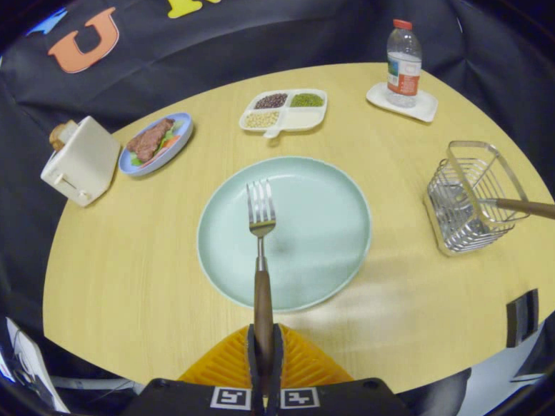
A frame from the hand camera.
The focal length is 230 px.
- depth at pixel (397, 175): 28 cm
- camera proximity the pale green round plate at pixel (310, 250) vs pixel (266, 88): the pale green round plate at pixel (310, 250)
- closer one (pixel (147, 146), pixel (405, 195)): pixel (405, 195)
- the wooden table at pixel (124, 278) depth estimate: 28 cm
